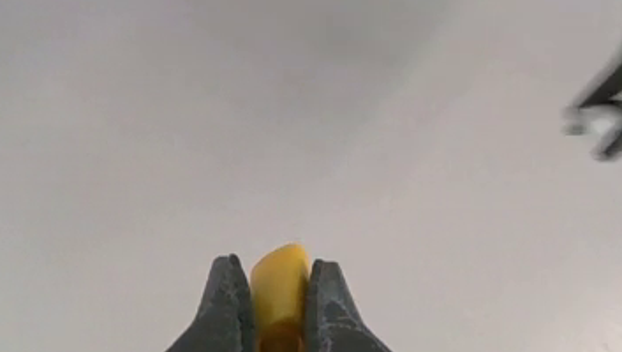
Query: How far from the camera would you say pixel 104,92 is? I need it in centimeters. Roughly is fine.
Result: 42 centimetres
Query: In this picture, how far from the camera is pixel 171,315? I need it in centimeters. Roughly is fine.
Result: 39 centimetres
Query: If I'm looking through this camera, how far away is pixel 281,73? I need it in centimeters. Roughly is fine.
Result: 44 centimetres
